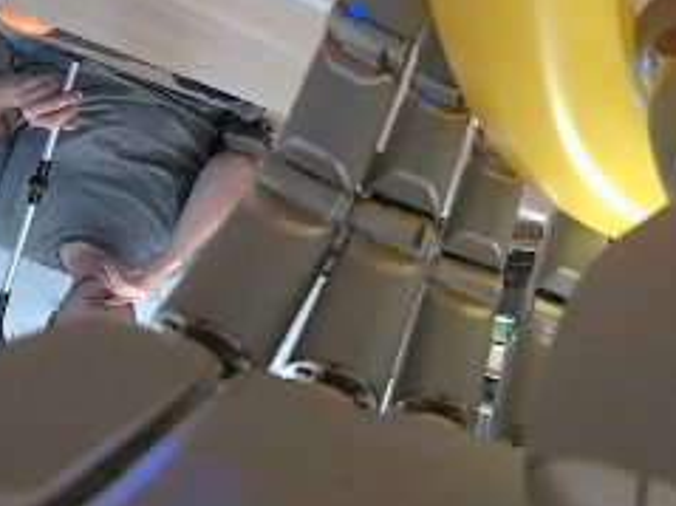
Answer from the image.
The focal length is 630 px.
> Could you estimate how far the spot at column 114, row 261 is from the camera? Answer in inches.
63.8 in
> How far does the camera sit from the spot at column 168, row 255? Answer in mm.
1559 mm
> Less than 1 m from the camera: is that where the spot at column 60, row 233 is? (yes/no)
no
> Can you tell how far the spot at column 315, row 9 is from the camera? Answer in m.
0.403 m
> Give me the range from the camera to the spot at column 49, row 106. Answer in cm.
138.8 cm
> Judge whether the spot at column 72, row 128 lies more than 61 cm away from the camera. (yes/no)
yes
